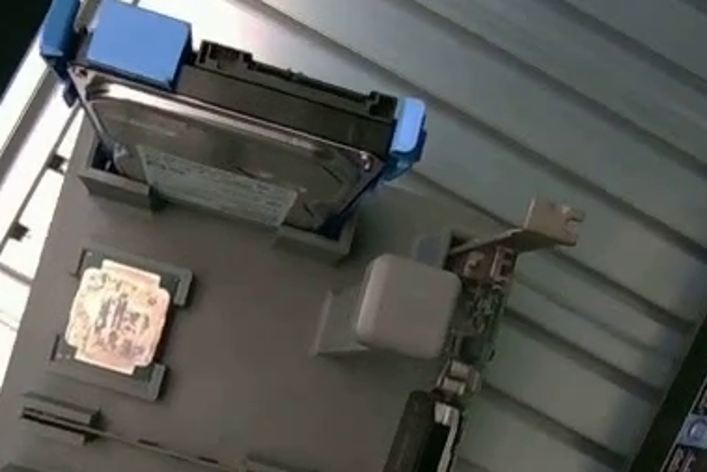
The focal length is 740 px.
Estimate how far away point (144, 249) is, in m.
0.362
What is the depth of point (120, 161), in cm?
30.5
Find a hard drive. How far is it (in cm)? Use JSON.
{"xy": [230, 135], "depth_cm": 22.9}
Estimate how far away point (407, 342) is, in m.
0.229
